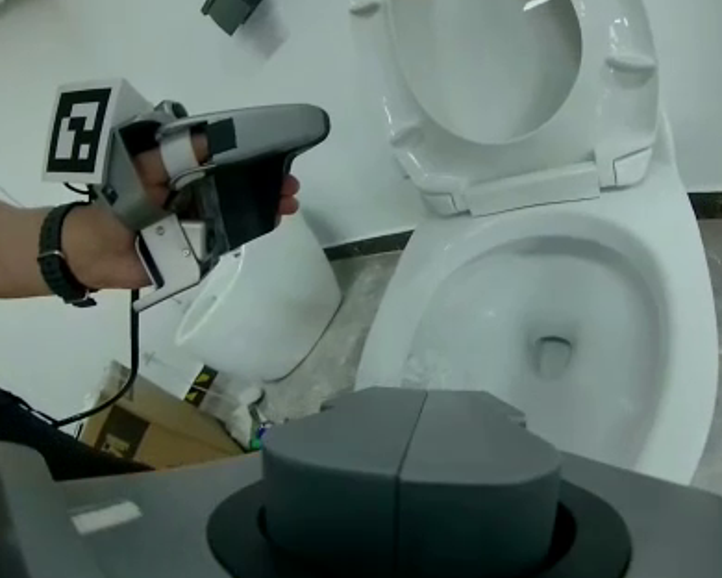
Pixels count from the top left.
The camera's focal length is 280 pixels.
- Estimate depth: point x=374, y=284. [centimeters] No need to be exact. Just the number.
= 116
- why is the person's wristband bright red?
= It isn't red, the wristband is black.
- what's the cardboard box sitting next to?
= It's on the floor near the white bin-like container.
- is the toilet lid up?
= Yes, it's up.
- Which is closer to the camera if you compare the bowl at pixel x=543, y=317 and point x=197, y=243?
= point x=197, y=243
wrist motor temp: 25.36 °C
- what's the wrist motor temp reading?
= 25.36 °C
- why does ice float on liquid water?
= Ice is less dense than liquid water because its molecules spread out into an open crystal structure when it freezes.
